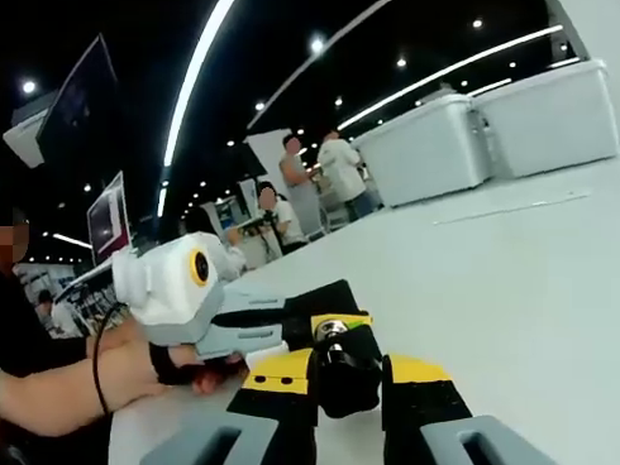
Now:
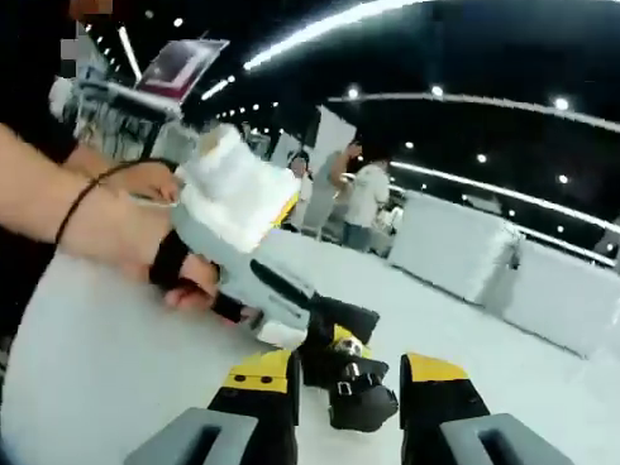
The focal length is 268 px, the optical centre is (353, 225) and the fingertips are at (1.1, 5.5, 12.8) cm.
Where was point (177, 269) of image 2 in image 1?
[174, 365]
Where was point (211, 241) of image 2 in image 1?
[169, 330]
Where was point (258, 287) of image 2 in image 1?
[227, 334]
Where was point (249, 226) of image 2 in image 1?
[173, 302]
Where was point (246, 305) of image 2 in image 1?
[226, 355]
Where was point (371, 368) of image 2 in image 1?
[352, 338]
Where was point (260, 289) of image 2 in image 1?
[229, 336]
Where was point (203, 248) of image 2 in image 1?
[170, 339]
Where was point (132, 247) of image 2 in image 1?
[141, 373]
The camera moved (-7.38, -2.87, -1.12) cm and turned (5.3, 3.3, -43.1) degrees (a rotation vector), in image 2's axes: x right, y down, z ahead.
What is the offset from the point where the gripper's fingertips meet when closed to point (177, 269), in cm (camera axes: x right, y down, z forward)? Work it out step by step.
In image 1: (174, 365)
Lens distortion: too large to triangulate
Depth by eye ≈ 14.8 cm
Right of the camera ≈ -11.6 cm
Down from the camera ≈ 3.0 cm
Offset = (right, down, depth) − fingertips = (-11.6, 3.0, 14.8) − (1.1, 5.5, 12.8) = (-12.7, -2.5, 2.0) cm
If I closed now, would that point be between the fingertips? no
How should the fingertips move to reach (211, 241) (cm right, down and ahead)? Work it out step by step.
In image 1: (169, 330)
Lens distortion: too large to triangulate
Depth by eye ≈ 14.2 cm
Right of the camera ≈ -8.3 cm
Down from the camera ≈ 1.0 cm
Offset = (right, down, depth) − fingertips = (-8.3, 1.0, 14.2) − (1.1, 5.5, 12.8) = (-9.4, -4.5, 1.4) cm
If I closed now, would that point be between the fingertips? no
